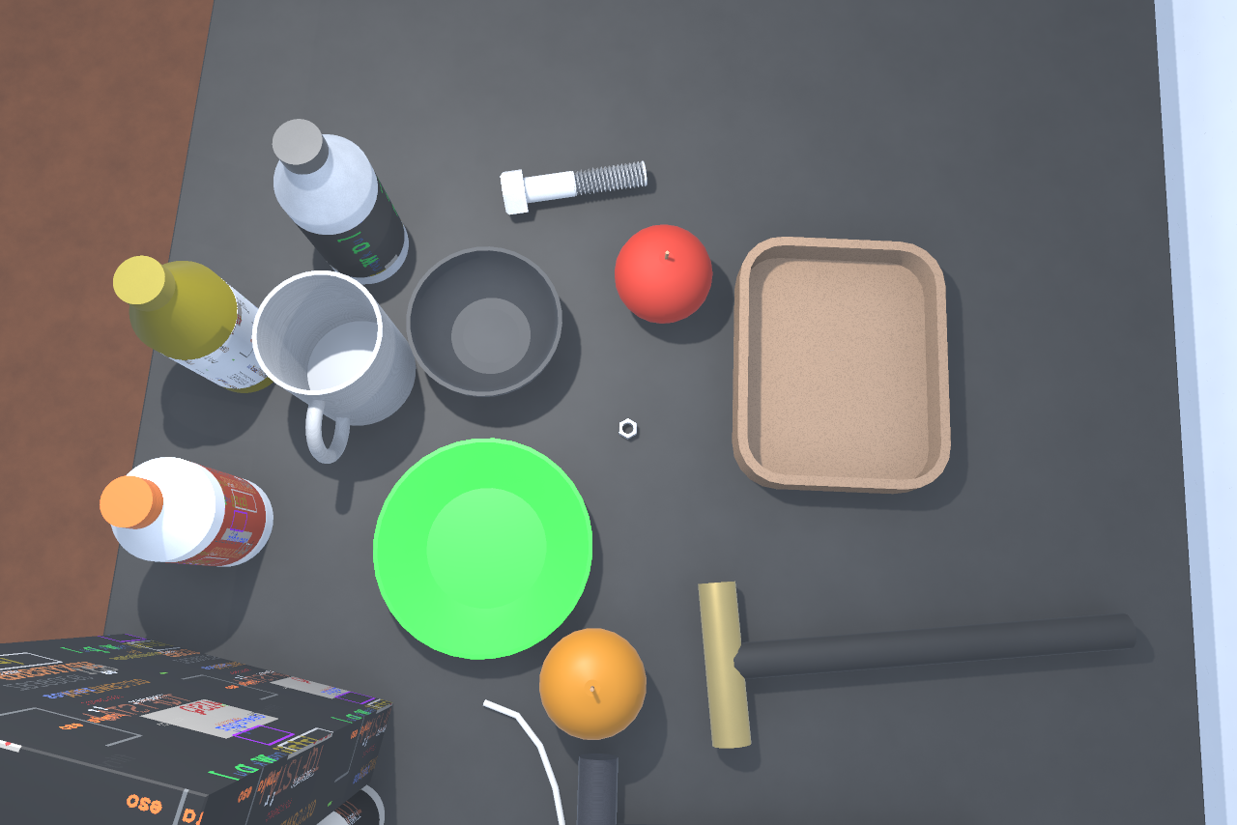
> Need to know the nearer one: the bowl at <484, 322> or the bottle at <338, 202>.
the bottle
> Is the camera more than 980 mm away from the tray at <840, 366>?
no
> Say how far the bowl at <484, 322> is from the tray at <840, 366>. Measure in millimeters.
273 mm
> Is the gap between the camera and point <750, 654> smaller than 300 mm?
no
> Range to point <656, 470> (millimeters)?
671 mm
> Find the depth of point <469, 314>. Measure in millimeters.
688 mm
> Need depth of point <432, 567> from the camera. Measure in millimeters.
650 mm
> If I drew a straight line from point <432, 567> to the bottle at <338, 202>, how long would it be (millimeters)?
261 mm
